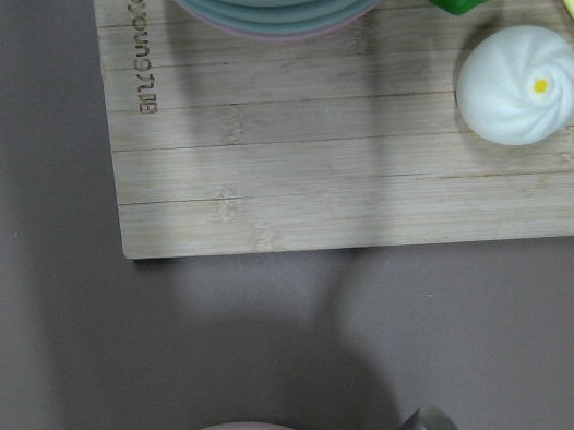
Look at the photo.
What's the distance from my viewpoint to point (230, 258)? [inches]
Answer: about 12.3 inches
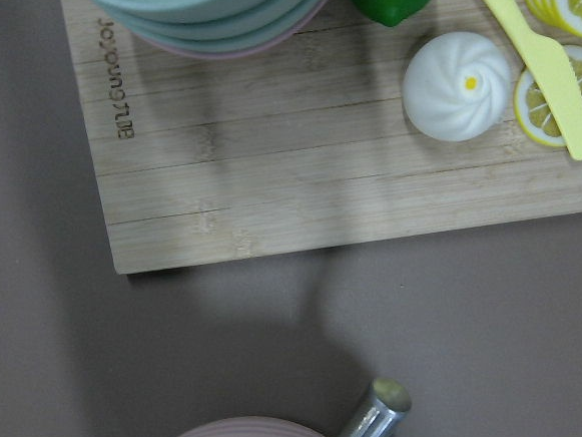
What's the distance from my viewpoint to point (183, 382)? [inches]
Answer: about 12.8 inches
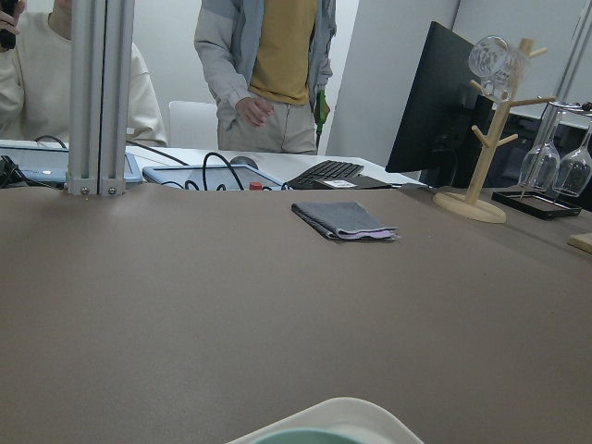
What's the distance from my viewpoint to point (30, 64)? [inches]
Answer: about 50.4 inches
